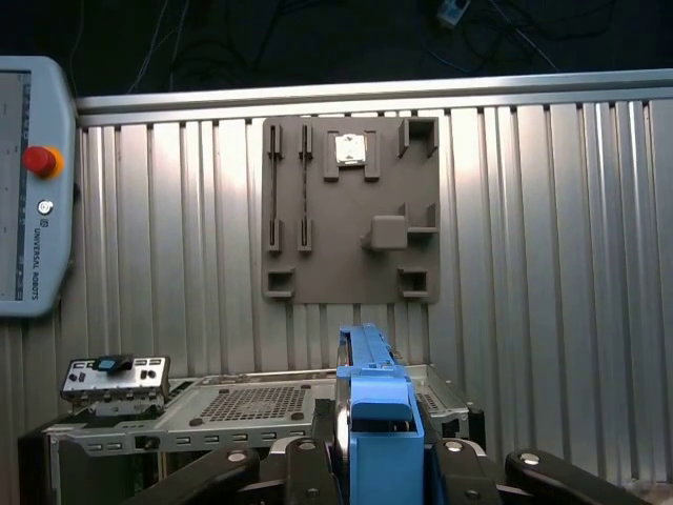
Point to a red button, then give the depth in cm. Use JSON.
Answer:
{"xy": [39, 162], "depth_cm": 44.5}

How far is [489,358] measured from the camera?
19.09 inches

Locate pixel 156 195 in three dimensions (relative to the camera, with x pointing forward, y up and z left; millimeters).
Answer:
(497, 75, 216)

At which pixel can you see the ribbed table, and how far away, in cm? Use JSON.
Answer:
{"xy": [525, 263], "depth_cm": 48.9}

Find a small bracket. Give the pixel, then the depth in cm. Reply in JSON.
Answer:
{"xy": [115, 377], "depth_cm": 36.0}

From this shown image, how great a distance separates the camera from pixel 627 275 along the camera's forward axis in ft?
1.592

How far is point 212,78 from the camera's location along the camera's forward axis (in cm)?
133.9

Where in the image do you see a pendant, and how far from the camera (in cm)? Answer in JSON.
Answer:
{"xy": [31, 189], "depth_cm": 46.3}

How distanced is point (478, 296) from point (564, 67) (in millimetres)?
1191

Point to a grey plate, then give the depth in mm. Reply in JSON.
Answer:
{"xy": [351, 241], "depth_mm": 485}

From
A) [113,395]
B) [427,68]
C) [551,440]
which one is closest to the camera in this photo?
[113,395]

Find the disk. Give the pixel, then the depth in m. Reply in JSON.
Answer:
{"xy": [376, 416], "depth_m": 0.113}

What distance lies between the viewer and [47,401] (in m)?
0.491

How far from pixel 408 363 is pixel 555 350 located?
0.568 ft

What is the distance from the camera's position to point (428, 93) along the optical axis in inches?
19.54

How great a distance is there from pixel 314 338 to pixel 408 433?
0.380 m

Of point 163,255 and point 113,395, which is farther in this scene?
point 163,255

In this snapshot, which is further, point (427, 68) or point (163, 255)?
point (427, 68)

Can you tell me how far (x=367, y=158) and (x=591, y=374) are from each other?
36.3 cm

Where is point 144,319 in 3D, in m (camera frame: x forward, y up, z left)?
(0.493, -0.073, 0.228)

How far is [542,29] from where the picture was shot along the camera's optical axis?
131.7 centimetres

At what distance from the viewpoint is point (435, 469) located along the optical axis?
0.349 feet

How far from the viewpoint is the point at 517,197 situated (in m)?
0.492
